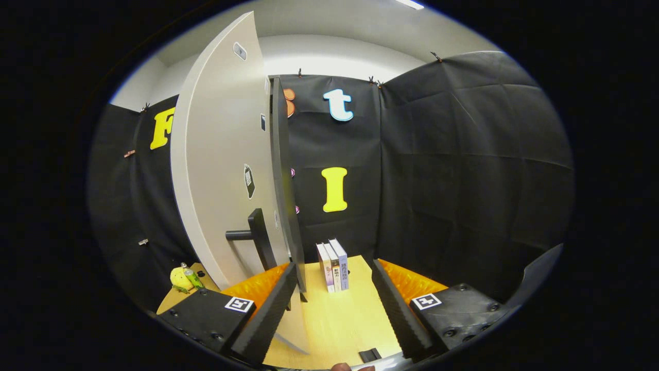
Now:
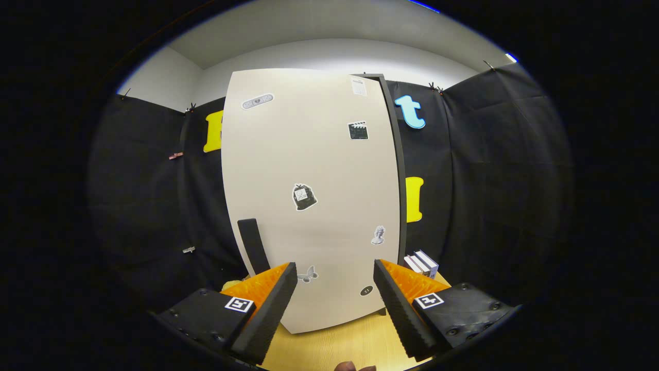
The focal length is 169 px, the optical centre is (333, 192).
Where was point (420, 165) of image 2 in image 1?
[344, 156]
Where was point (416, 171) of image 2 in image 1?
[339, 162]
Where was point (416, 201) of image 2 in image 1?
[340, 190]
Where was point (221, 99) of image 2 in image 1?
[172, 97]
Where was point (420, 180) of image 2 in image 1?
[343, 170]
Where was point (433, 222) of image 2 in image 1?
[361, 211]
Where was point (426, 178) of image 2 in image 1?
[350, 168]
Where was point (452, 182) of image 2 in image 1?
[381, 172]
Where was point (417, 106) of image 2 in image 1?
[347, 99]
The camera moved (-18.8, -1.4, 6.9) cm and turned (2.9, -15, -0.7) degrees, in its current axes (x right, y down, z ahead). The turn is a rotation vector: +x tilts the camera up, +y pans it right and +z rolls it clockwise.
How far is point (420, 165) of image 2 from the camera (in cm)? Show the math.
Match in image 1: (344, 156)
Lens distortion: too large to triangulate
Depth by eye ≈ 88.8 cm
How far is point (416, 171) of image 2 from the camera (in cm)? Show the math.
Match in image 1: (339, 162)
Lens distortion: too large to triangulate
Depth by eye ≈ 89.1 cm
